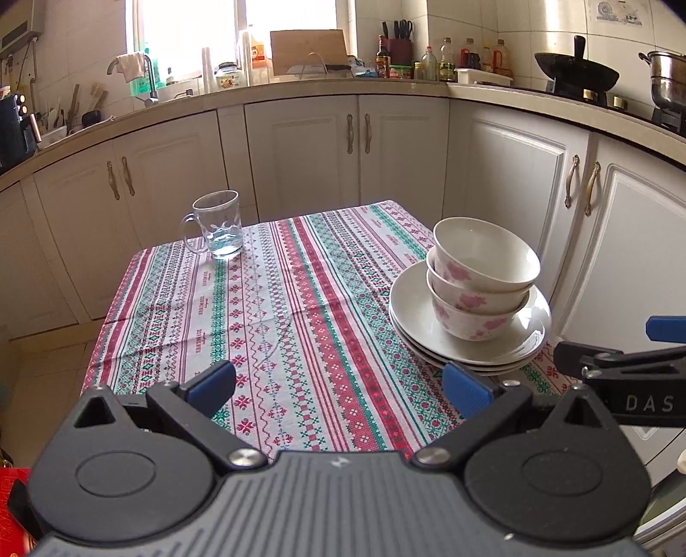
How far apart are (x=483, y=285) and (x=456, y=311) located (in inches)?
1.50

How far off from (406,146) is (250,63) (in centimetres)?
79.4

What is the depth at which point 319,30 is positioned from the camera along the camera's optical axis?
3.700 ft

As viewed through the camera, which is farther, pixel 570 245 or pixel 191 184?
pixel 191 184

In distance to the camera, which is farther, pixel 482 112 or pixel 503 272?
pixel 482 112

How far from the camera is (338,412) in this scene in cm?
27.5

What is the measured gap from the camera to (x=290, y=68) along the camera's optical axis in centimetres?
115.5

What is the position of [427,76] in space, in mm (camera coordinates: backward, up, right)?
(-1143, 940, 387)

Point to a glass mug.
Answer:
(217,226)

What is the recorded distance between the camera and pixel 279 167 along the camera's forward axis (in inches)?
39.95

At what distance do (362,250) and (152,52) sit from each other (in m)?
1.462

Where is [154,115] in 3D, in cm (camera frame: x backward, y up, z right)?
(-75.1, 53.1, -56.8)

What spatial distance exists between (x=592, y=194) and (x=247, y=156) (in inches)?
40.38

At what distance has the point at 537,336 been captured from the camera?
26.8 cm

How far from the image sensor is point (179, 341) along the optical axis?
0.356 m

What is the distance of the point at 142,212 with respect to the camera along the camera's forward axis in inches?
36.92

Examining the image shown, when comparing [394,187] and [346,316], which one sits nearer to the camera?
[346,316]

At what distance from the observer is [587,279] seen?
2.172 ft
